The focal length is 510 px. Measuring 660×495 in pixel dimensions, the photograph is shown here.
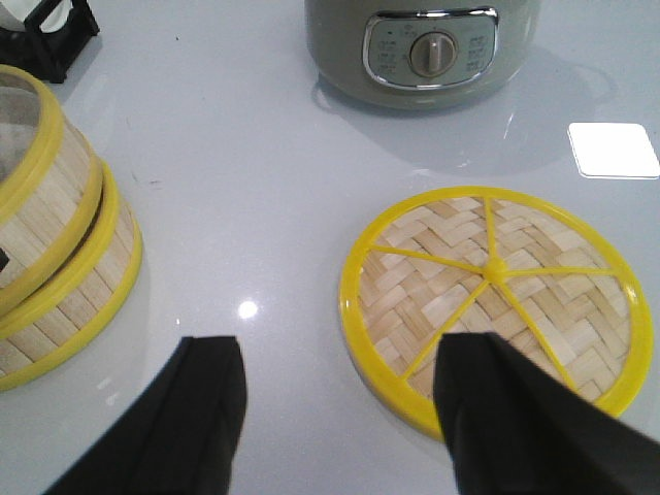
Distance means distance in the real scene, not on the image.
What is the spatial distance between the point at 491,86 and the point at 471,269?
0.757 feet

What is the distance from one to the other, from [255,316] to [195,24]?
46.7 centimetres

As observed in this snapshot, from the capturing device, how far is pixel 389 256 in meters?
0.394

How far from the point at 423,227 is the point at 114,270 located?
243 mm

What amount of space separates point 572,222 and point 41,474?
1.389 ft

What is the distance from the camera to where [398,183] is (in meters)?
0.479

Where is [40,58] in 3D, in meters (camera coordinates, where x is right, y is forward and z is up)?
(-0.328, 0.587, 0.203)

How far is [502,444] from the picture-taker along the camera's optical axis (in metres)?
0.077

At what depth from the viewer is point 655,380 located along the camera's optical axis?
349 millimetres

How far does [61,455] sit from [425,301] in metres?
0.264

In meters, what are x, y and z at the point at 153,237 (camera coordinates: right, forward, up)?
(-0.154, 0.452, -0.002)

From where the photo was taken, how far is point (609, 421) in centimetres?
7.2

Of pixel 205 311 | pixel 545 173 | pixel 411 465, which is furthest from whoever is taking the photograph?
pixel 545 173

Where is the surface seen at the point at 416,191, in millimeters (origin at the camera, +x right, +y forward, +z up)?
(83, 471, 41)

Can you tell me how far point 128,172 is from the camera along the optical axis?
50.8 centimetres

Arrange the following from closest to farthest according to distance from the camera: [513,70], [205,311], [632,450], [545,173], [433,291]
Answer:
[632,450], [433,291], [205,311], [545,173], [513,70]

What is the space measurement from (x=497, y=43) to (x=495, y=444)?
1.509 ft

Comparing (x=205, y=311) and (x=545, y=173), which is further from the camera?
(x=545, y=173)

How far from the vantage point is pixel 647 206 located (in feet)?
1.460

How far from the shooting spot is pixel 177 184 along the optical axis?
0.493 meters

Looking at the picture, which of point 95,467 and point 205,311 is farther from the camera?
point 205,311

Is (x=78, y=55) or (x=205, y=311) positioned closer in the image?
(x=205, y=311)

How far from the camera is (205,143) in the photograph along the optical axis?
529 mm
